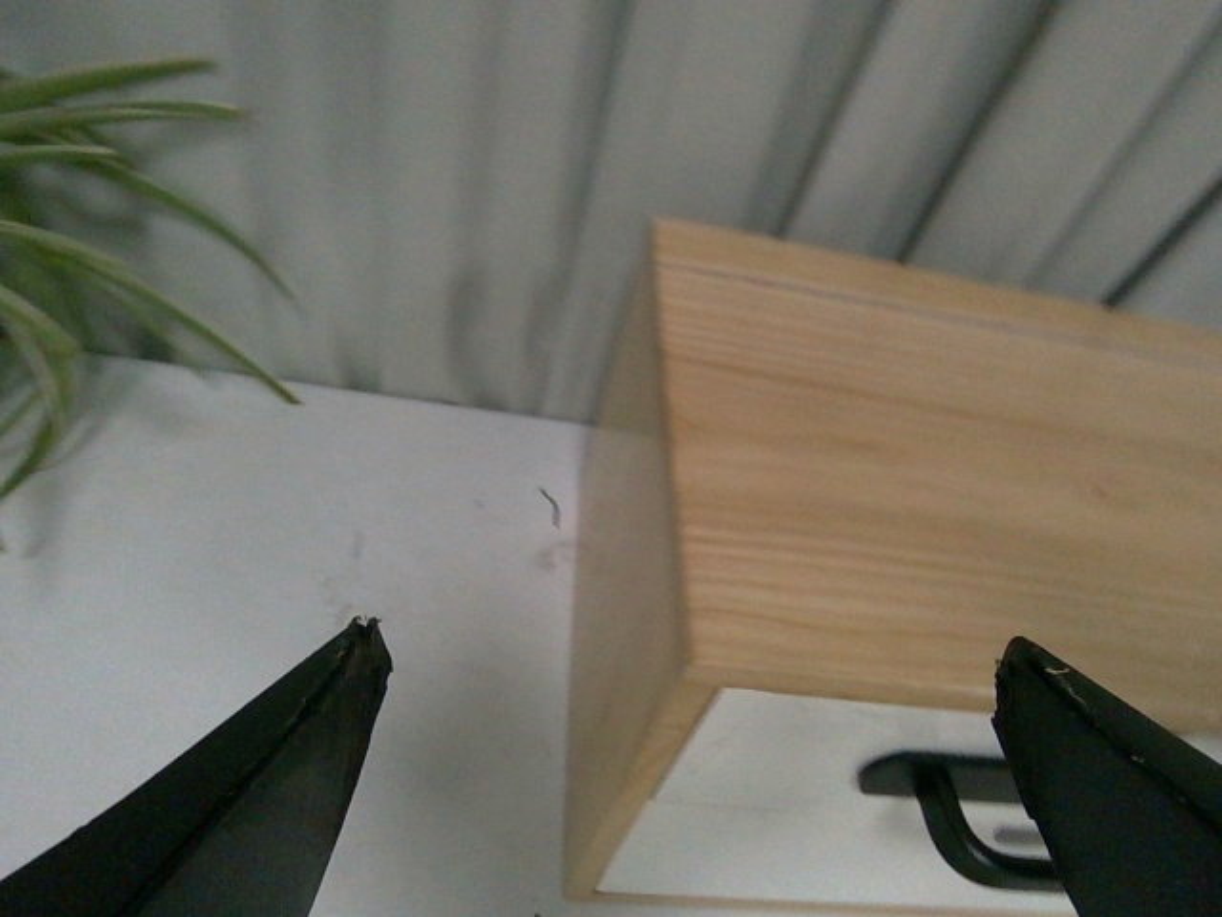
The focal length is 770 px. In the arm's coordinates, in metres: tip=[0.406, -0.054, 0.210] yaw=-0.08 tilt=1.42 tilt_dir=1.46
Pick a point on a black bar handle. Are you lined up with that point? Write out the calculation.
Black bar handle: pixel (919, 774)
Going straight down, the gripper lands at: (557, 895)
Offset right in the picture ≈ 0.124 m
Offset up in the picture ≈ 0.065 m
Picture right, in the arm's axes = (cos(yaw), sin(yaw)) = (cos(-0.08), sin(-0.08)) = (0.997, -0.080)
Picture up, in the arm's axes = (-sin(yaw), cos(yaw)) = (0.080, 0.997)
Move = offset right × picture right + offset up × picture up = 0.124 × (0.997, -0.080) + 0.065 × (0.080, 0.997) = (0.129, 0.055) m
Target = tip + move = (0.406, -0.054) + (0.129, 0.055) = (0.535, 0.001) m
Length of the move = √(0.129² + 0.055²) = 0.140 m
Lined up (within 0.02 m)? 0.140 ≥ 0.02, so no
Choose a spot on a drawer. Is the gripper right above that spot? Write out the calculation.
Drawer: pixel (867, 469)
Going straight down, the gripper lands at: (557, 895)
Offset right in the picture ≈ 0.106 m
Offset up in the picture ≈ 0.155 m
Picture right, in the arm's axes = (cos(yaw), sin(yaw)) = (cos(-0.08), sin(-0.08)) = (0.997, -0.080)
Picture up, in the arm's axes = (-sin(yaw), cos(yaw)) = (0.080, 0.997)
Move = offset right × picture right + offset up × picture up = 0.106 × (0.997, -0.080) + 0.155 × (0.080, 0.997) = (0.118, 0.146) m
Target = tip + move = (0.406, -0.054) + (0.118, 0.146) = (0.524, 0.092) m
Length of the move = √(0.118² + 0.146²) = 0.188 m
Lined up (within 0.02 m)? 0.188 ≥ 0.02, so no
